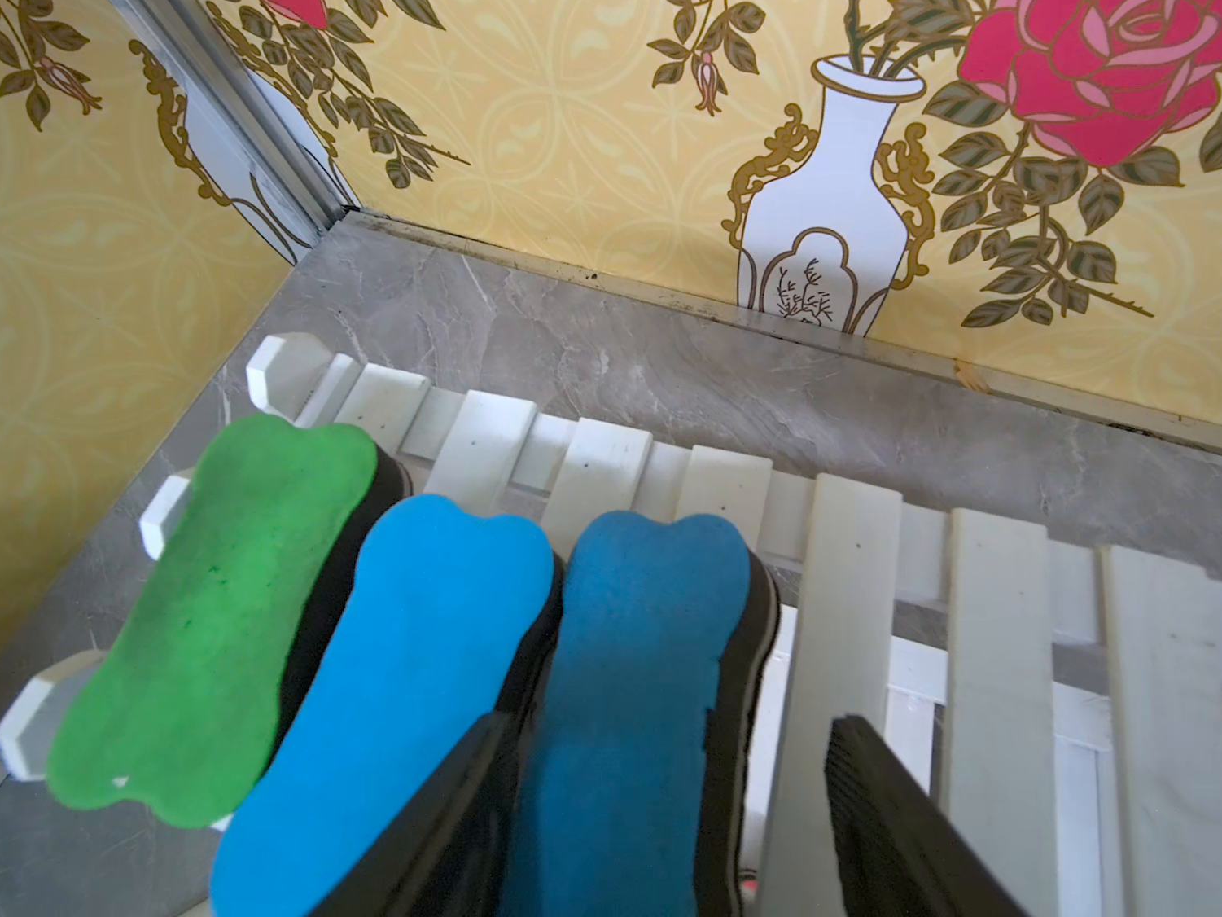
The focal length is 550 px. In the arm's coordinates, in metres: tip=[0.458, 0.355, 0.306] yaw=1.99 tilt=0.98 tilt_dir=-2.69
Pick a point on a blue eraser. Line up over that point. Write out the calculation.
Blue eraser: pixel (643, 660)
Going straight down, the gripper lands at: (665, 745)
Error right in the image ≈ -0.004 m
Error up in the image ≈ 0.011 m
Image right, in the arm's axes = (cos(yaw), sin(yaw)) = (cos(1.99), sin(1.99)) = (-0.407, 0.913)
Image up, in the arm's axes = (-sin(yaw), cos(yaw)) = (-0.913, -0.407)
Move = error right × image right + error up × image up = -0.004 × (-0.407, 0.913) + 0.011 × (-0.913, -0.407) = (-0.008, -0.008) m
New position = tip + move = (0.458, 0.355) + (-0.008, -0.008) = (0.450, 0.347) m
Length of the move = √((-0.008)² + (-0.008)²) = 0.011 m
Already lined up (within 0.02 m)? 0.011 < 0.02, so yes
